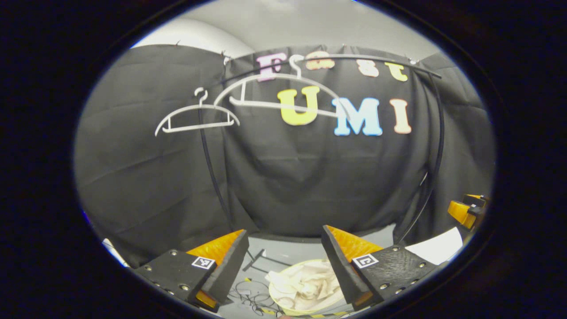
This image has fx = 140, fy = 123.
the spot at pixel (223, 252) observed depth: 9 cm.
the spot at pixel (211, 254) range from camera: 8 cm.
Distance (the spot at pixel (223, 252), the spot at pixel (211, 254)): 1 cm.
